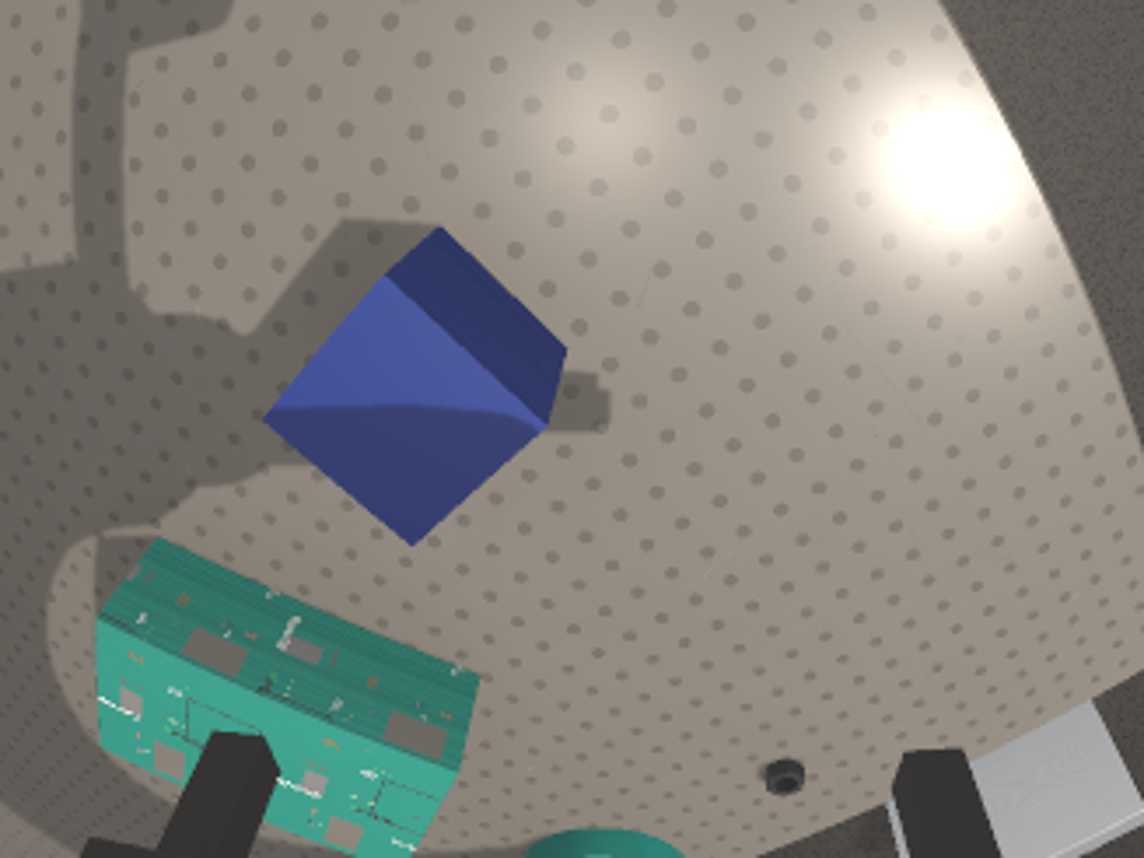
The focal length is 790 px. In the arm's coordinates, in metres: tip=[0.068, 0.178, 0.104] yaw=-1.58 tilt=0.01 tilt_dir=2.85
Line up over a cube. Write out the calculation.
Cube: pixel (425, 390)
Spot straight below the gripper: (609, 414)
Error right in the picture ~ -0.040 m
Error up in the picture ~ 0.032 m
Picture right, in the arm's axes = (cos(yaw), sin(yaw)) = (cos(-1.58), sin(-1.58)) = (-0.009, -1.000)
Picture up, in the arm's axes = (-sin(yaw), cos(yaw)) = (1.000, -0.009)
Move = error right * picture right + error up * picture up = -0.040 * (-0.009, -1.000) + 0.032 * (1.000, -0.009) = (0.032, 0.040) m
New position = tip + move = (0.068, 0.178) + (0.032, 0.040) = (0.100, 0.218) m
Length of the move = sqrt(0.032**2 + 0.040**2) = 0.051 m
Lined up already (within 0.02 m)? 0.051 >= 0.02, so no
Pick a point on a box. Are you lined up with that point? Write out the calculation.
Box: pixel (292, 684)
Spot straight below the gripper: (609, 414)
Error right in the picture ~ -0.110 m
Error up in the picture ~ -0.082 m
Picture right, in the arm's axes = (cos(yaw), sin(yaw)) = (cos(-1.58), sin(-1.58)) = (-0.009, -1.000)
Picture up, in the arm's axes = (-sin(yaw), cos(yaw)) = (1.000, -0.009)
Move = error right * picture right + error up * picture up = -0.110 * (-0.009, -1.000) + (-0.082) * (1.000, -0.009) = (-0.081, 0.111) m
New position = tip + move = (0.068, 0.178) + (-0.081, 0.111) = (-0.013, 0.289) m
Length of the move = sqrt((-0.081)**2 + 0.111**2) = 0.137 m
Lined up (within 0.02 m)? 0.137 >= 0.02, so no
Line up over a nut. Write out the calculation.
Nut: pixel (785, 775)
Spot straight below the gripper: (609, 414)
Error right in the picture ~ 0.073 m
Error up in the picture ~ -0.162 m
Picture right, in the arm's axes = (cos(yaw), sin(yaw)) = (cos(-1.58), sin(-1.58)) = (-0.009, -1.000)
Picture up, in the arm's axes = (-sin(yaw), cos(yaw)) = (1.000, -0.009)
Move = error right * picture right + error up * picture up = 0.073 * (-0.009, -1.000) + (-0.162) * (1.000, -0.009) = (-0.163, -0.072) m
New position = tip + move = (0.068, 0.178) + (-0.163, -0.072) = (-0.095, 0.106) m
Length of the move = sqrt((-0.163)**2 + (-0.072)**2) = 0.178 m
Lined up already (within 0.02 m)? 0.178 >= 0.02, so no
